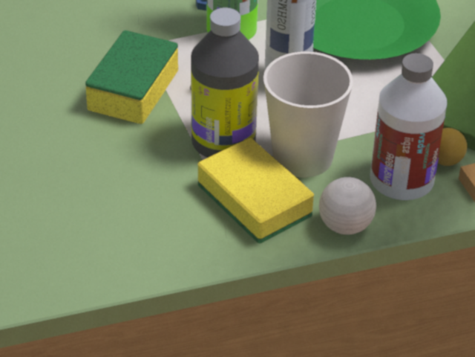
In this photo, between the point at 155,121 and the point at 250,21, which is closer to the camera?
the point at 155,121

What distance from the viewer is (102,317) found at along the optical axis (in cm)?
125.9

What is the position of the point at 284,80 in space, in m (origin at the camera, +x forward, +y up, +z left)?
(1.376, 0.102, -0.049)

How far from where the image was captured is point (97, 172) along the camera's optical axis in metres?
1.385

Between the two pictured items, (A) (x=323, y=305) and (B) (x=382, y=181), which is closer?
(B) (x=382, y=181)

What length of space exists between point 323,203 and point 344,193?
0.081ft

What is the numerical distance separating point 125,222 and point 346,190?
0.227 metres

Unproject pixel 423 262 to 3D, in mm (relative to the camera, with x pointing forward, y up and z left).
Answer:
(2408, -152, -339)

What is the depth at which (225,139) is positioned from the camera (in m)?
1.380

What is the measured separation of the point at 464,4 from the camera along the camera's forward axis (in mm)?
1617

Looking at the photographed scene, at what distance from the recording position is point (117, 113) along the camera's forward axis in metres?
1.441

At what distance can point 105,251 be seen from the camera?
4.269 feet

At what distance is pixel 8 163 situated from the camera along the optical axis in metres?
1.393

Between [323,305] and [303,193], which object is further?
[323,305]

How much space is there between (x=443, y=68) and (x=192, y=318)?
0.941 meters

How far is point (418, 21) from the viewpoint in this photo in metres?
1.570

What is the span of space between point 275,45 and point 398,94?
201 millimetres

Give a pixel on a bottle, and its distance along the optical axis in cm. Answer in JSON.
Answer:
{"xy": [408, 132], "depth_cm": 130.0}
